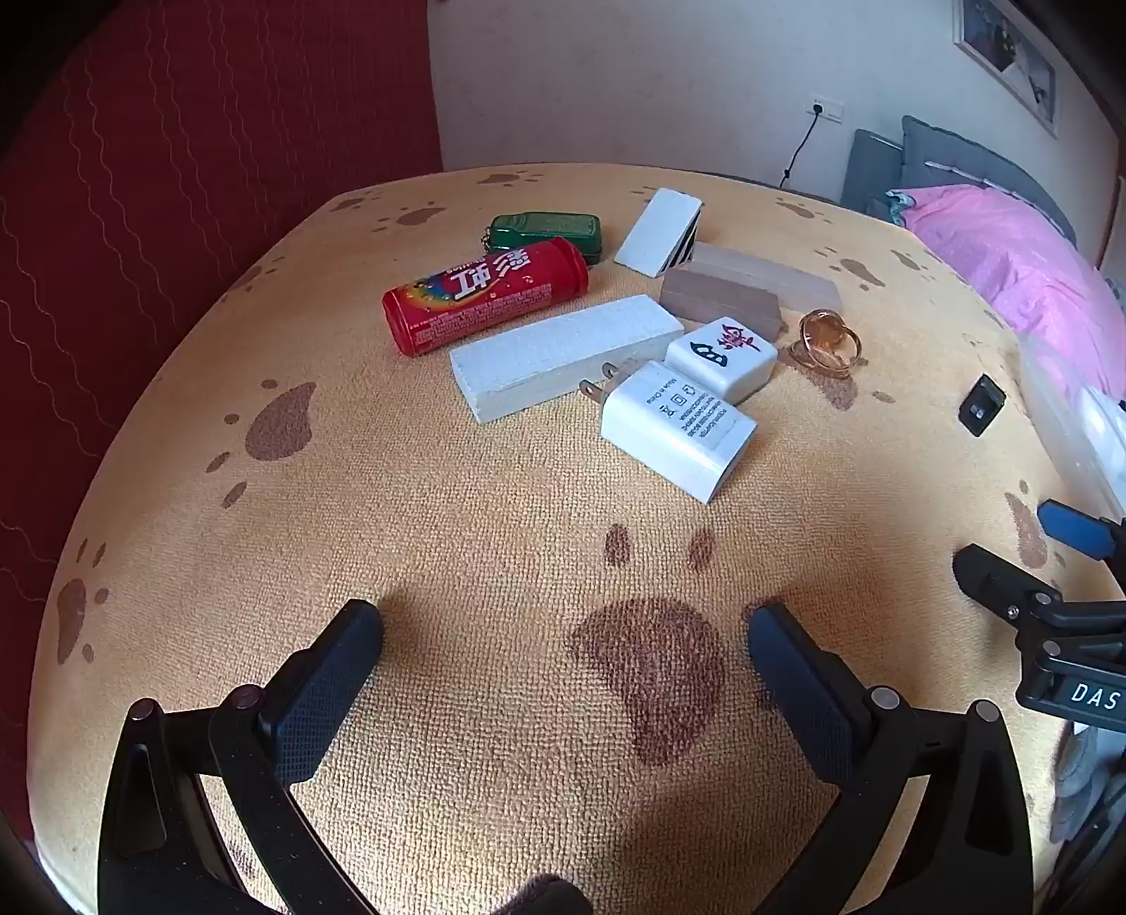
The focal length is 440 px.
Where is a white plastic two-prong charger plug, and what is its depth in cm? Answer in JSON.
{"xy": [690, 436], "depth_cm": 12.1}
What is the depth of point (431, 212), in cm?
29.3
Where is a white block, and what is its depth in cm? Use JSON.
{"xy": [506, 373], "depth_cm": 14.6}
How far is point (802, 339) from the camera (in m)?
0.17
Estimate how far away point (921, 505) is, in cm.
13.0
